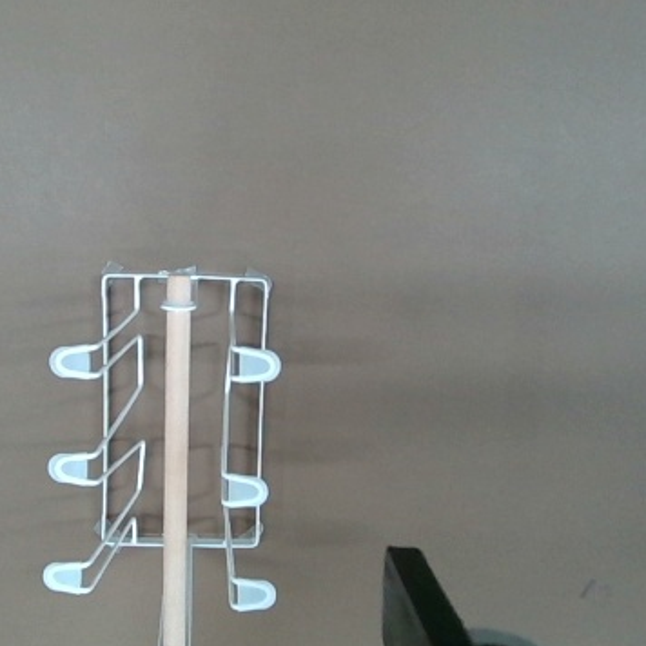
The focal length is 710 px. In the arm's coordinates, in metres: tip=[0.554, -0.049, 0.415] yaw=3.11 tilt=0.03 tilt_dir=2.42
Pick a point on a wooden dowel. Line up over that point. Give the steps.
Wooden dowel: at (178, 287)
Where the gripper would land: (201, 347)
Gap right in the image ~ -0.009 m
Gap up in the image ~ 0.058 m
Image right, in the arm's axes = (cos(yaw), sin(yaw)) = (cos(3.11), sin(3.11)) = (-1.000, 0.032)
Image up, in the arm's axes = (-sin(yaw), cos(yaw)) = (-0.032, -1.000)
Move = gap right * image right + gap up * image up = -0.009 * (-1.000, 0.032) + 0.058 * (-0.032, -1.000) = (0.007, -0.058) m
New position = tip + move = (0.554, -0.049) + (0.007, -0.058) = (0.561, -0.107) m
Length of the move = sqrt(0.007**2 + (-0.058)**2) = 0.058 m
Lined up before moving (within 0.02 m)? 0.058 >= 0.02, so no
